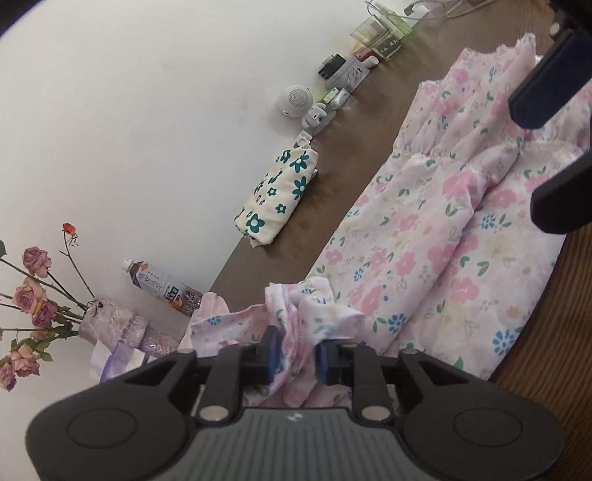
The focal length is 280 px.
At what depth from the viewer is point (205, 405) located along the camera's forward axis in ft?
0.20

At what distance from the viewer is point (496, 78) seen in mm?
112

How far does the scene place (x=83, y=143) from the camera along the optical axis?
1.532ft

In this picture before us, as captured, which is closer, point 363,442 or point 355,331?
point 363,442

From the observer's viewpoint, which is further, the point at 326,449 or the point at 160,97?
the point at 160,97

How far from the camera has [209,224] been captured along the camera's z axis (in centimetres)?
62.0

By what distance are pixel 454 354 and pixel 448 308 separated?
1.00 inches

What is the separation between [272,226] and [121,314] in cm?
41.7

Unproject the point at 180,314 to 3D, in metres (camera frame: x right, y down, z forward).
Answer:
(-0.289, 0.118, 0.639)

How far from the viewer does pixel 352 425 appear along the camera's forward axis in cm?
5.4

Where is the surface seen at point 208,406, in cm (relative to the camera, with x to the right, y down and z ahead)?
(-2.2, 3.5, 6.1)

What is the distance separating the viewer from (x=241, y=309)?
371mm

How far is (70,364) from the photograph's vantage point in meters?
0.57

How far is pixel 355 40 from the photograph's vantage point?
596 mm

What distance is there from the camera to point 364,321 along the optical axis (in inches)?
5.30

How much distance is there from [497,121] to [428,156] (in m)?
0.06

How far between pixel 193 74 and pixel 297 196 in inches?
18.11

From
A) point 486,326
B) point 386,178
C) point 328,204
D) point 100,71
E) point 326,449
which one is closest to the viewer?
point 326,449

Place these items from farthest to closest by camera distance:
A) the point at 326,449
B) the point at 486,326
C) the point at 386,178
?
the point at 386,178
the point at 486,326
the point at 326,449

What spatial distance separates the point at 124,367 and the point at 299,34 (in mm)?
896

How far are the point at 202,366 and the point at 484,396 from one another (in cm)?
9.3

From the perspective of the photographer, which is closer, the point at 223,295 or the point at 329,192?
the point at 329,192

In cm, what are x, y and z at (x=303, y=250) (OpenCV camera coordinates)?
(0.8, -1.9, 30.4)
